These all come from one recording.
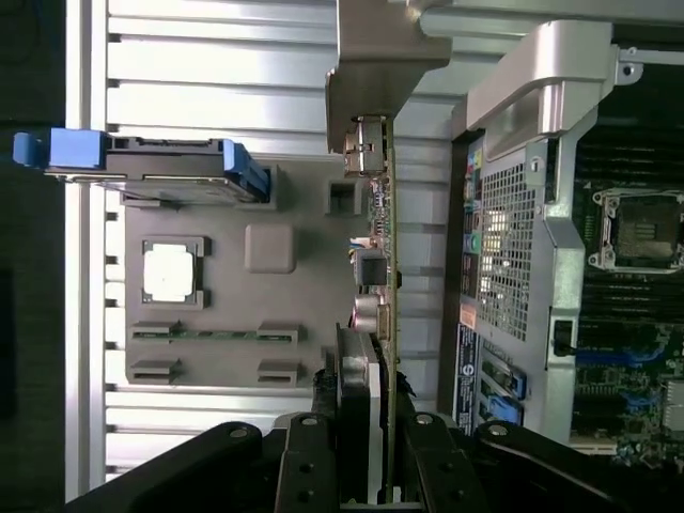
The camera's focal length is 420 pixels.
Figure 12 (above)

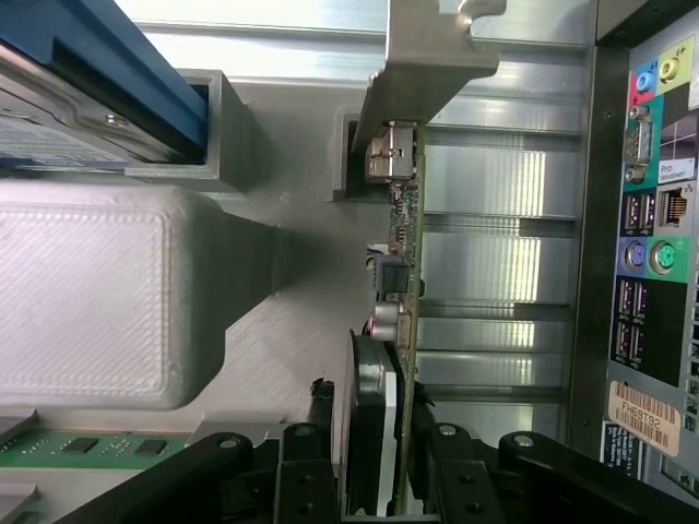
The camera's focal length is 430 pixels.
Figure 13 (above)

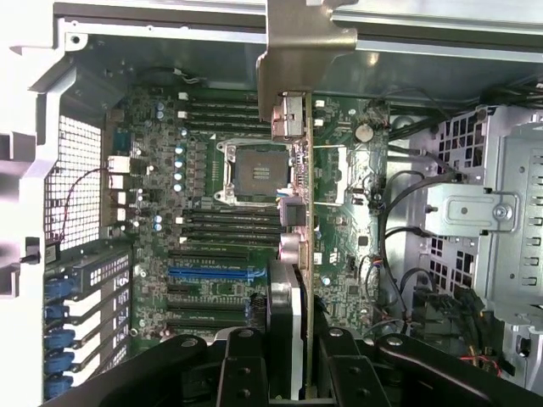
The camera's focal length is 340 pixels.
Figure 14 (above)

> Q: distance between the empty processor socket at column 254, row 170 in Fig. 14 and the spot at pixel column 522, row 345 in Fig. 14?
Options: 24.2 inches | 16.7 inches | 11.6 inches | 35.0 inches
11.6 inches
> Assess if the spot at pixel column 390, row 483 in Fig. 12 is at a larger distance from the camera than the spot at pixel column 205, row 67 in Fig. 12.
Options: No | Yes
No
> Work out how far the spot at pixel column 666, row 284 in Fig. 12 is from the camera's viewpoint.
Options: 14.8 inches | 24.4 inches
14.8 inches
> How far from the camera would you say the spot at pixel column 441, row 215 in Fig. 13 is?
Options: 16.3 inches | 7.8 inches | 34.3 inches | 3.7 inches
7.8 inches
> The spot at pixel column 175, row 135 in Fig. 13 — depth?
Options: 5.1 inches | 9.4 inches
5.1 inches
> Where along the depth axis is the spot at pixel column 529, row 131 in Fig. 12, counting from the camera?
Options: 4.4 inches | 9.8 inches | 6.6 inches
9.8 inches
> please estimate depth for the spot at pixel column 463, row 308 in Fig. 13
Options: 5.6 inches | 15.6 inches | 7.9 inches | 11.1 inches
7.9 inches
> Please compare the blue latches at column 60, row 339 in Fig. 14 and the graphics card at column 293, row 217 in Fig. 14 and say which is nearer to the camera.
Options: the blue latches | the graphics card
the graphics card
